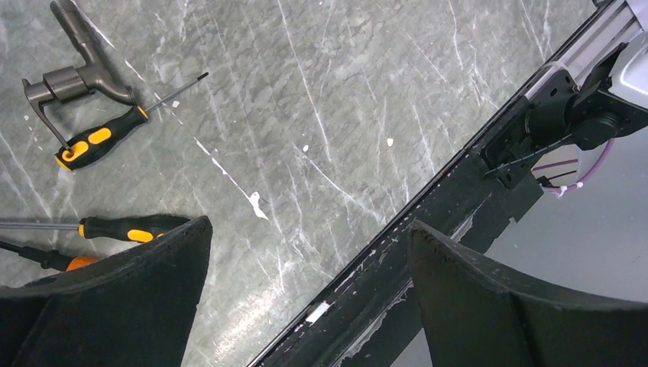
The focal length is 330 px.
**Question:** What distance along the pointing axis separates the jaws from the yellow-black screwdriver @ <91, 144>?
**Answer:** approx. 13.0 cm

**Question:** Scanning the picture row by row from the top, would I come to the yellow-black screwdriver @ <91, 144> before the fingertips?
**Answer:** yes

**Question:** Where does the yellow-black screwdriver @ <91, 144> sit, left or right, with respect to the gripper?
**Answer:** left

